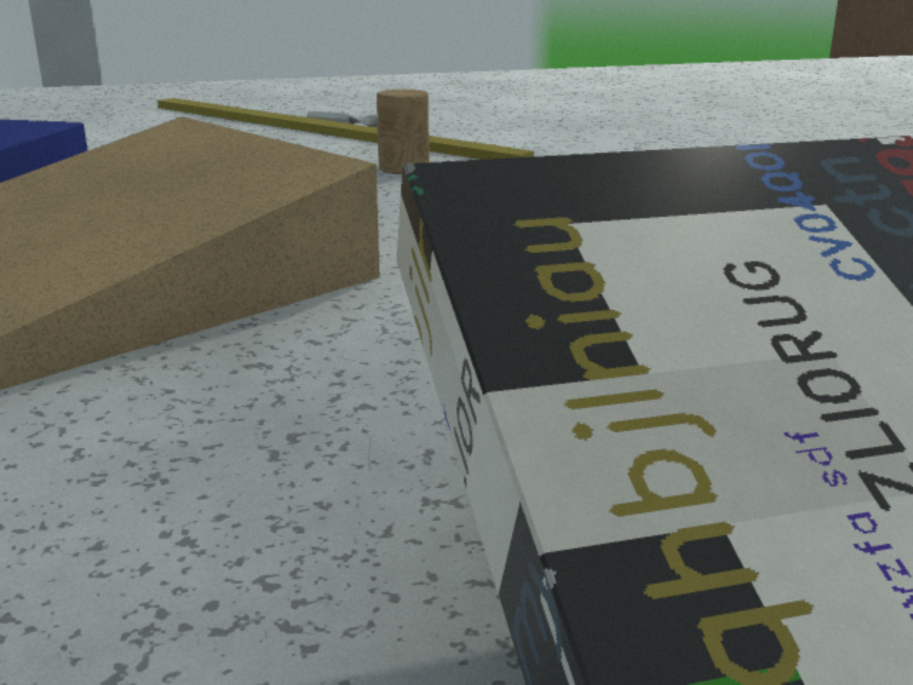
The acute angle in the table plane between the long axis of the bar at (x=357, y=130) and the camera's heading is 53°.
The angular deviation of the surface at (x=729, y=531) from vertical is 68°.
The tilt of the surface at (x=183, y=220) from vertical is 79°.
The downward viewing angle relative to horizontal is 23°.
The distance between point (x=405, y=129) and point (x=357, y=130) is 9.3 centimetres.
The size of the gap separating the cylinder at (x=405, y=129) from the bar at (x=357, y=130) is 2.8 centimetres.
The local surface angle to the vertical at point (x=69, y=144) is 0°.
